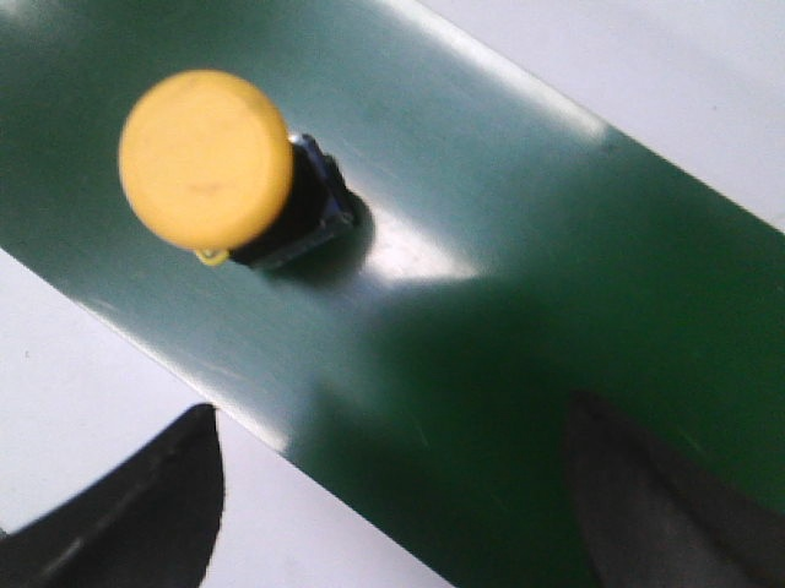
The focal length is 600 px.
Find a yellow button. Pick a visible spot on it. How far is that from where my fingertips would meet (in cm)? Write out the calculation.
Where the fingertips would meet: pixel (403, 445), depth ~ 11.7 cm
Yellow button: pixel (205, 147), depth ~ 10.3 cm
Forward = object depth - fingertip depth = 10.3 - 11.7 = -1.4 cm
Right of the fingertips ~ -3.4 cm
Down from the fingertips ~ -5.4 cm
Straight-line distance = sqrt(forward**2 + right**2 + down**2) = sqrt((-1.4)**2 + (-3.4)**2 + (-5.4)**2) = 6.5 cm
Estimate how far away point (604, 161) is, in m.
0.191
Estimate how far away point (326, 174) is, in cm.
15.7
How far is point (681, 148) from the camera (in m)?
0.253
